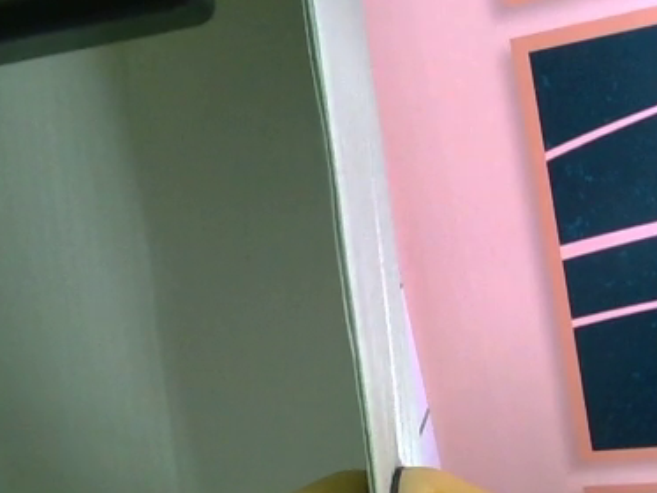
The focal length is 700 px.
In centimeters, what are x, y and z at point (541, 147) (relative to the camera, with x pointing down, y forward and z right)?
(-7.0, 48.2, 15.0)

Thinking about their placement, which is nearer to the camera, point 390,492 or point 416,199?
point 390,492

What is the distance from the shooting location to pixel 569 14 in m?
0.455

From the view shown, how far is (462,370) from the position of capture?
53.8 centimetres

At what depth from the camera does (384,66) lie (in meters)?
0.496

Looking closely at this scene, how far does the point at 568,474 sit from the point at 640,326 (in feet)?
0.446

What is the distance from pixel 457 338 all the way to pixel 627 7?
26.3 cm

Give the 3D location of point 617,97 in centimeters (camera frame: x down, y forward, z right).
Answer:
(-10.1, 45.9, 19.5)

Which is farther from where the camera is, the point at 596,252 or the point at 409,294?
the point at 409,294

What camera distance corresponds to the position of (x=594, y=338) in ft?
1.658

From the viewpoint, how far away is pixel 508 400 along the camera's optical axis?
1.758 ft

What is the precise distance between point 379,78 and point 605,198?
18.1 cm

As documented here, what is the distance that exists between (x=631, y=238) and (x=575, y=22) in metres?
0.154

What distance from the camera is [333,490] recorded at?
8.2 cm

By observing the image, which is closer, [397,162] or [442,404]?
[397,162]

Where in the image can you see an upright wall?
(344, 229)

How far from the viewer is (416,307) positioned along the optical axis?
53.3 cm

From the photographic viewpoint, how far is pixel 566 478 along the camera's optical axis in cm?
53.9
